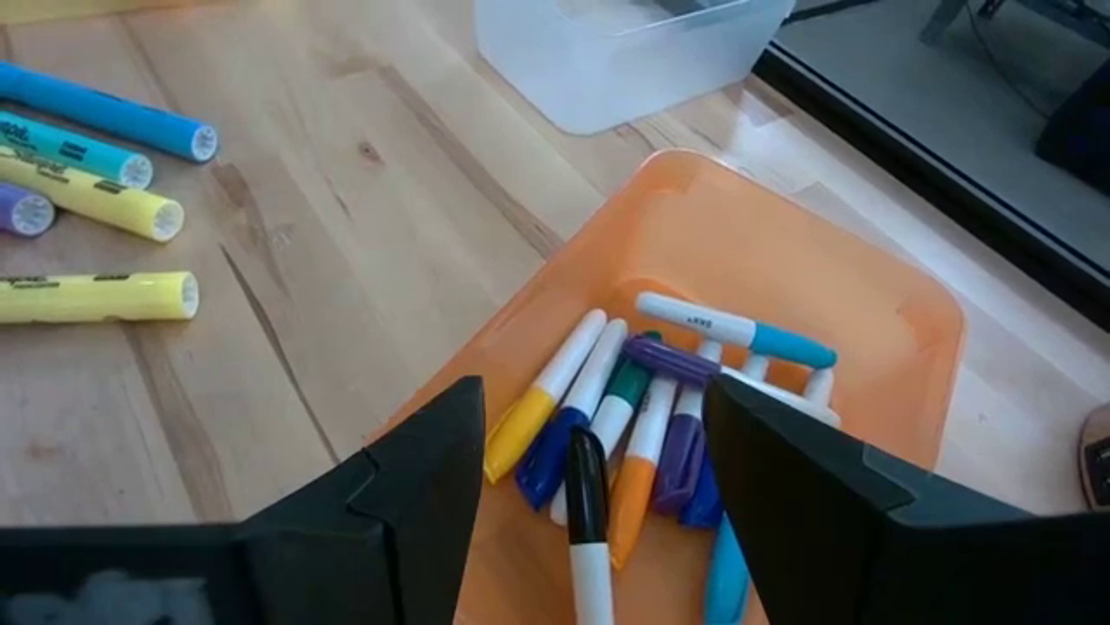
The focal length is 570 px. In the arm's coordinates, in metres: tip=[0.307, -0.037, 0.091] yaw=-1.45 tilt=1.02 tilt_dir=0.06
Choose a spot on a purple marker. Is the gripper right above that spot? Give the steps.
Purple marker: pixel (25, 207)
Where the gripper would land: (554, 556)
Gap right in the image ~ -0.221 m
Gap up in the image ~ 0.122 m
Image right, in the arm's axes = (cos(yaw), sin(yaw)) = (cos(-1.45), sin(-1.45)) = (0.121, -0.993)
Image up, in the arm's axes = (-sin(yaw), cos(yaw)) = (0.993, 0.121)
Move = gap right * image right + gap up * image up = -0.221 * (0.121, -0.993) + 0.122 * (0.993, 0.121) = (0.094, 0.234) m
Target = tip + move = (0.307, -0.037) + (0.094, 0.234) = (0.401, 0.197) m
Distance to move = sqrt(0.094**2 + 0.234**2) = 0.252 m
Lined up (within 0.02 m)? 0.252 >= 0.02, so no
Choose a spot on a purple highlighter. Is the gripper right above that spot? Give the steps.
Purple highlighter: pixel (684, 445)
Where the gripper would land: (554, 556)
Gap right in the image ~ 0.047 m
Gap up in the image ~ 0.038 m
Image right, in the arm's axes = (cos(yaw), sin(yaw)) = (cos(-1.45), sin(-1.45)) = (0.121, -0.993)
Image up, in the arm's axes = (-sin(yaw), cos(yaw)) = (0.993, 0.121)
Move = gap right * image right + gap up * image up = 0.047 * (0.121, -0.993) + 0.038 * (0.993, 0.121) = (0.043, -0.042) m
Target = tip + move = (0.307, -0.037) + (0.043, -0.042) = (0.350, -0.079) m
Distance to move = sqrt(0.043**2 + (-0.042)**2) = 0.060 m
Lined up (within 0.02 m)? 0.060 >= 0.02, so no
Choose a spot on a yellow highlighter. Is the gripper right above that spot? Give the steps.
Yellow highlighter: pixel (522, 422)
Where the gripper would land: (554, 556)
Gap right in the image ~ -0.013 m
Gap up in the image ~ 0.043 m
Image right, in the arm's axes = (cos(yaw), sin(yaw)) = (cos(-1.45), sin(-1.45)) = (0.121, -0.993)
Image up, in the arm's axes = (-sin(yaw), cos(yaw)) = (0.993, 0.121)
Move = gap right * image right + gap up * image up = -0.013 * (0.121, -0.993) + 0.043 * (0.993, 0.121) = (0.041, 0.018) m
Target = tip + move = (0.307, -0.037) + (0.041, 0.018) = (0.348, -0.019) m
Distance to move = sqrt(0.041**2 + 0.018**2) = 0.045 m
Lined up (within 0.02 m)? 0.045 >= 0.02, so no
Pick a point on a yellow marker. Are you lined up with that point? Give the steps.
Yellow marker: pixel (110, 296)
Where the gripper would land: (554, 556)
Gap right in the image ~ -0.171 m
Gap up in the image ~ 0.080 m
Image right, in the arm's axes = (cos(yaw), sin(yaw)) = (cos(-1.45), sin(-1.45)) = (0.121, -0.993)
Image up, in the arm's axes = (-sin(yaw), cos(yaw)) = (0.993, 0.121)
Move = gap right * image right + gap up * image up = -0.171 * (0.121, -0.993) + 0.080 * (0.993, 0.121) = (0.059, 0.179) m
Target = tip + move = (0.307, -0.037) + (0.059, 0.179) = (0.366, 0.142) m
Distance to move = sqrt(0.059**2 + 0.179**2) = 0.188 m
Lined up (within 0.02 m)? 0.188 >= 0.02, so no
